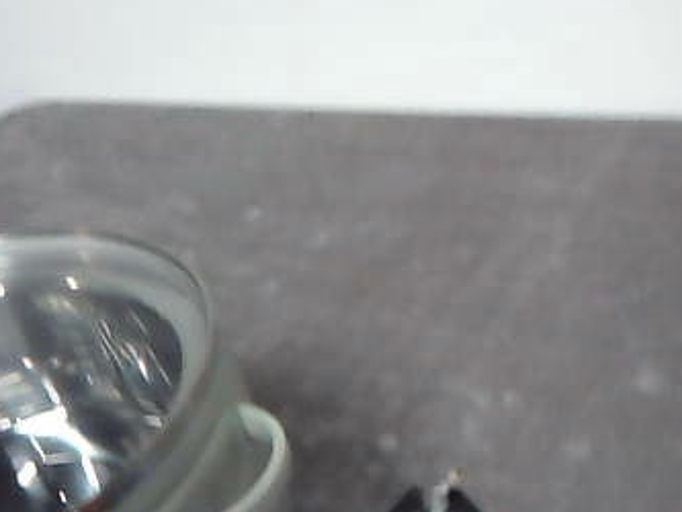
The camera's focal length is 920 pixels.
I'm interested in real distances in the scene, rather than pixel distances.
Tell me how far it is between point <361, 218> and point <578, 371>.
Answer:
roughly 0.255 m
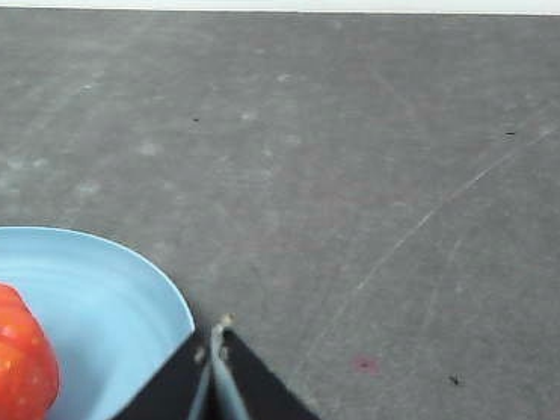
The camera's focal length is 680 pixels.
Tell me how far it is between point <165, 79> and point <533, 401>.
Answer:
roughly 0.408 m
